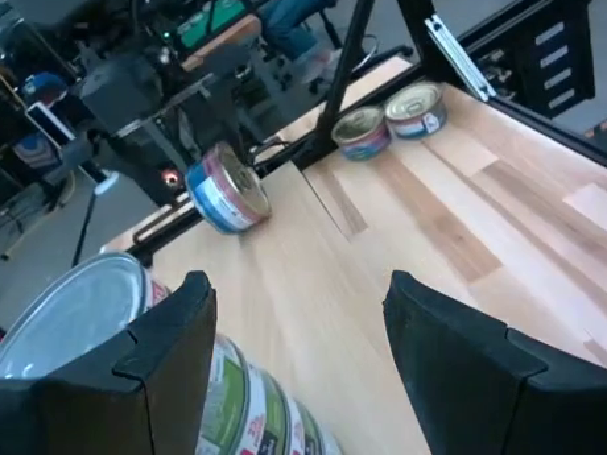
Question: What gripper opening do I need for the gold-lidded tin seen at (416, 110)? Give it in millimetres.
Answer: about 83mm

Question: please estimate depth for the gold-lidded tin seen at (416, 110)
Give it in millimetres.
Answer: about 611mm

